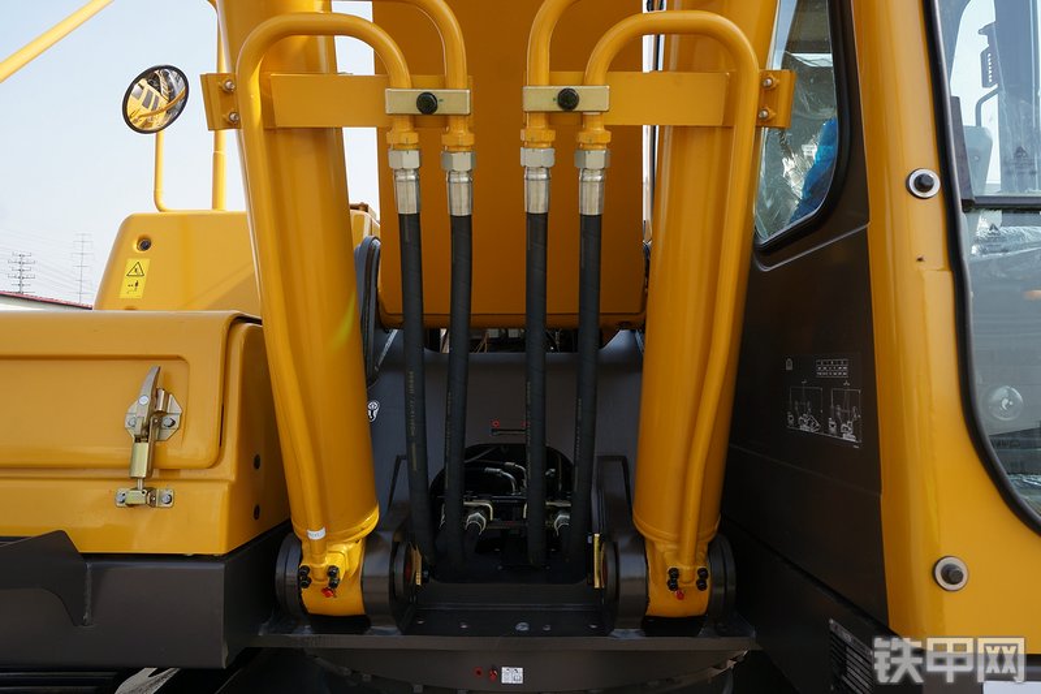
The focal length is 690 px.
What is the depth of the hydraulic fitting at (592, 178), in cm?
98.5
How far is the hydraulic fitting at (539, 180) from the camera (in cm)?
98.5
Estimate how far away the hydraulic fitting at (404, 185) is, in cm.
98.5
